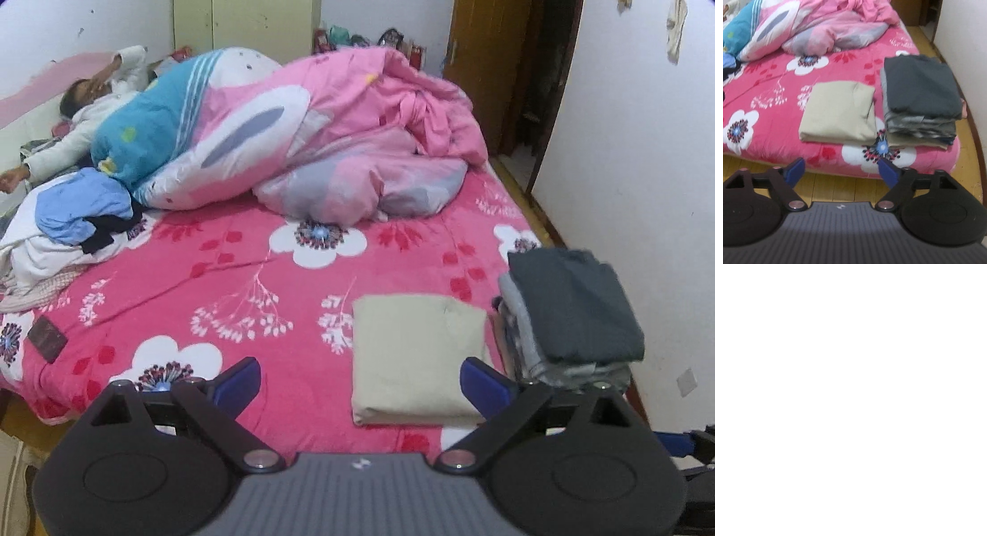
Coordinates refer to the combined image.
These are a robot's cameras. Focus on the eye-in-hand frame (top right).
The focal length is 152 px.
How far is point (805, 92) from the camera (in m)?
0.616
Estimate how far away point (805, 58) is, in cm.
75.8
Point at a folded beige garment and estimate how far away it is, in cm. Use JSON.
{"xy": [840, 113], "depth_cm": 48.3}
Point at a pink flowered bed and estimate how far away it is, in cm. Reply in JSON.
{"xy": [767, 95], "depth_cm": 63.9}
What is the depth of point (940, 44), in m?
1.163
